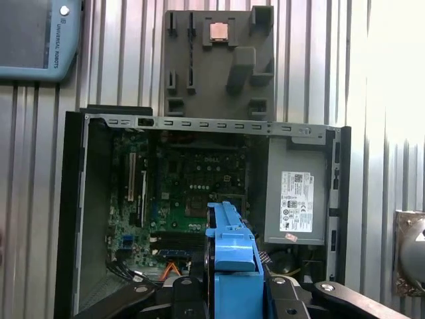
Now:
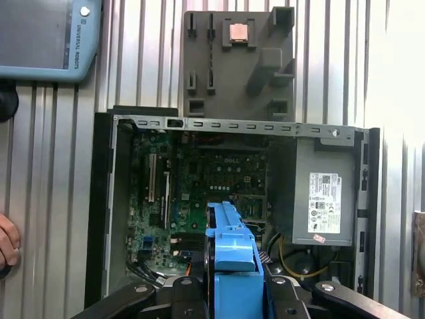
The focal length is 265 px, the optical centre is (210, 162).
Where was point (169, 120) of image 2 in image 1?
[139, 119]
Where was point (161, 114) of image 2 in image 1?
[131, 113]
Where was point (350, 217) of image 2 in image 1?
[323, 216]
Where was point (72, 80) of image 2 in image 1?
[52, 79]
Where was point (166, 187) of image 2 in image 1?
[142, 186]
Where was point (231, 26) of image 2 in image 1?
[211, 25]
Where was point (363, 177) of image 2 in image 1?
[335, 175]
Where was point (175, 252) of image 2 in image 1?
[154, 251]
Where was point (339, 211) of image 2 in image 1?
[311, 210]
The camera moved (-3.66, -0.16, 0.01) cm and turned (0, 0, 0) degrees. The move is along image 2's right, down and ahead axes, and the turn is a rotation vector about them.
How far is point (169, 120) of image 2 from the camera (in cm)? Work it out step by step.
Match in image 1: (139, 119)
Lens distortion: small
With the camera's turn undone = (139, 119) rotated by (0, 0, 0) degrees = (139, 119)
Parallax in x = 139 − 169 = -30 px
Pixels from centre = 139 − 210 = -71 px
Depth = (focal length × move right − pixels from centre × move ahead) ÷ parallax = (265 × (-3.66) − (-71) × 0.01) ÷ (-30) = (-969.9 − (-0.71)) ÷ (-30) = -969.19 ÷ (-30) = 32.3 cm
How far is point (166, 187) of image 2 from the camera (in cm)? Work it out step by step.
Match in image 1: (142, 186)
Lens distortion: small
With the camera's turn undone = (142, 186) rotated by (0, 0, 0) degrees = (142, 186)
Parallax in x = 142 − 166 = -24 px
Pixels from centre = 142 − 210 = -68 px
Depth = (focal length × move right − pixels from centre × move ahead) ÷ parallax = (265 × (-3.66) − (-68) × 0.01) ÷ (-24) = (-969.9 − (-0.68)) ÷ (-24) = -969.22 ÷ (-24) = 40.4 cm
